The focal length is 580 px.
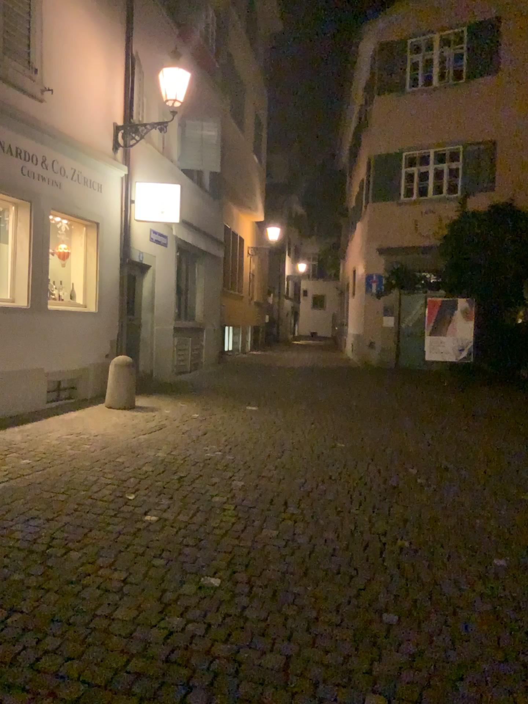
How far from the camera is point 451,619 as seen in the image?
2.95 m

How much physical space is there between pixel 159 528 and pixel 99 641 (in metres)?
1.27

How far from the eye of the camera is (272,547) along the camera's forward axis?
12.0ft

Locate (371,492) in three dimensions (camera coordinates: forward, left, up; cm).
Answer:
(487, -91, -124)

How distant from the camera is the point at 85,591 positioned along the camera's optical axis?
9.66ft

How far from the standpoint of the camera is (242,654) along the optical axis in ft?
8.25

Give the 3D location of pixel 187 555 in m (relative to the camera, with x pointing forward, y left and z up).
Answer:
(3.44, 0.45, -1.25)

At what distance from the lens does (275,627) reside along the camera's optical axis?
274 centimetres

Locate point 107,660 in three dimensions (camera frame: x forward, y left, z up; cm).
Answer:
(242, 65, -132)

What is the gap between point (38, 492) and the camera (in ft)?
13.9

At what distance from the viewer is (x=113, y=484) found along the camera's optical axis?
4.54m

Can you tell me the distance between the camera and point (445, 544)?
3904mm

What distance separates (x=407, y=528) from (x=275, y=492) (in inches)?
42.5

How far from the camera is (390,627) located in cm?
282
